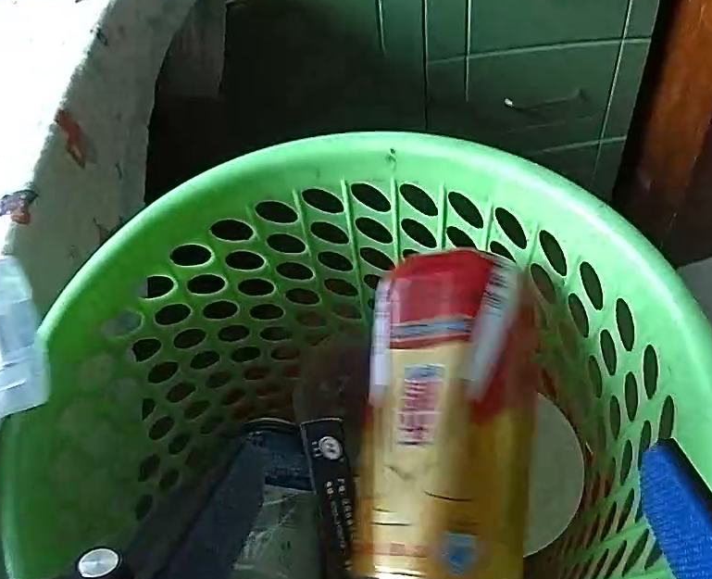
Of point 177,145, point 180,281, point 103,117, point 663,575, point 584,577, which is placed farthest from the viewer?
point 177,145

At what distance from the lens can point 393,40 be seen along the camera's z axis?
0.697 m

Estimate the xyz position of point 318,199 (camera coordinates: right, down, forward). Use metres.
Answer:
(-0.018, -0.042, 0.266)

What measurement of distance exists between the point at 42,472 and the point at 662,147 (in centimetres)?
101.0

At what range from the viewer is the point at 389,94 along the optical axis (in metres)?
0.765

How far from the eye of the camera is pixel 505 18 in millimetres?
696

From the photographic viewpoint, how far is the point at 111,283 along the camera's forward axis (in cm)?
22.9

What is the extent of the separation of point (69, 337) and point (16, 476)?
0.063 meters

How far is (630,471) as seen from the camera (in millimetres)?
203

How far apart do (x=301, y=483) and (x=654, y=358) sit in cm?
18.1

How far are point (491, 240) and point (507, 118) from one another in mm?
652

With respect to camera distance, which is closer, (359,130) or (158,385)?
(158,385)

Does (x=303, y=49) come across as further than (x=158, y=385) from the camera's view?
Yes

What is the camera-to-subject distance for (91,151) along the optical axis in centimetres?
31.5

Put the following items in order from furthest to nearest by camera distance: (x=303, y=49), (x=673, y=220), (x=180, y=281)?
(x=673, y=220) > (x=303, y=49) > (x=180, y=281)

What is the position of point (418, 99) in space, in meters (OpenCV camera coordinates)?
(0.083, -0.271, 0.781)

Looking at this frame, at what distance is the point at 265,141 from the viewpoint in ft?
2.565

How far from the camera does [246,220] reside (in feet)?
0.862

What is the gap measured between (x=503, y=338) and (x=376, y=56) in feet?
1.972

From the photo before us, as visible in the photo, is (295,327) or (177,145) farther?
(177,145)

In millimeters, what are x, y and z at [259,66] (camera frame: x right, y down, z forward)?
(-130, -283, 686)

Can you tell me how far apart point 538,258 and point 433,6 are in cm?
55.2

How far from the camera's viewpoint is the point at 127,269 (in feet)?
0.765
